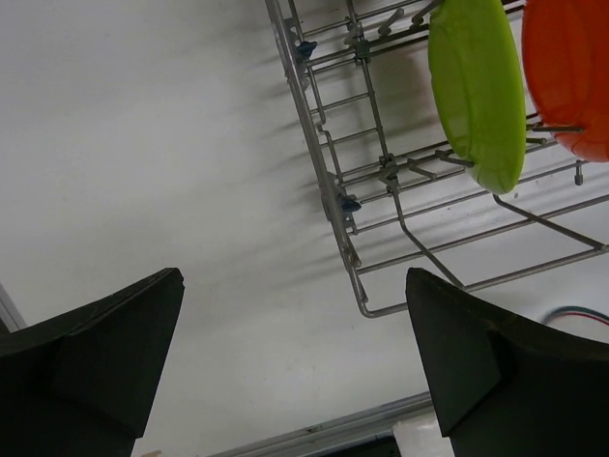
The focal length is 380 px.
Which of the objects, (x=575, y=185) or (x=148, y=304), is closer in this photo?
(x=148, y=304)

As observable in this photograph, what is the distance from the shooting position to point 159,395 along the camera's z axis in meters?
0.429

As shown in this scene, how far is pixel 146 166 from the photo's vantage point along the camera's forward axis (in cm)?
35.3

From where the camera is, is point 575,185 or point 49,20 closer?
point 49,20

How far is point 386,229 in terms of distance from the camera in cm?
38.4

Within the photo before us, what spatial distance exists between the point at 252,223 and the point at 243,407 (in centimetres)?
22.5

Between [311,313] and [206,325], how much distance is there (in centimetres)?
11.4

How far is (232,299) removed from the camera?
39.8 centimetres

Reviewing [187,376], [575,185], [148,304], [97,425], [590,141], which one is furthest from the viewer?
[187,376]

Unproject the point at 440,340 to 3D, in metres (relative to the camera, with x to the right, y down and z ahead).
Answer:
(0.041, 0.034, 0.112)

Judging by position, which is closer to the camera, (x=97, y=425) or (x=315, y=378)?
(x=97, y=425)

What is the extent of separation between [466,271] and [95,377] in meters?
0.384

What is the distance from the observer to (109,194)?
359 millimetres

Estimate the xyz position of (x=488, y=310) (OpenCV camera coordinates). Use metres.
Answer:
(0.047, 0.021, 0.095)

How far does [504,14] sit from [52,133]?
36.1 cm

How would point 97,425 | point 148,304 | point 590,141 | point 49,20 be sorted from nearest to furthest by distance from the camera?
point 97,425, point 148,304, point 590,141, point 49,20

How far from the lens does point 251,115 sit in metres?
0.345

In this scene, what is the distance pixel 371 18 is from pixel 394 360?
352mm

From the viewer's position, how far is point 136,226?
0.370m

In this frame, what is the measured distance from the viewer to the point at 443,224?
1.265 ft

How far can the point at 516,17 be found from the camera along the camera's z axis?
1.077ft

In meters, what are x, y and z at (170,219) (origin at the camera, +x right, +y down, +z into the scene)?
(-0.131, -0.008, 0.369)

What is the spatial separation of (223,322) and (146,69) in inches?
10.10
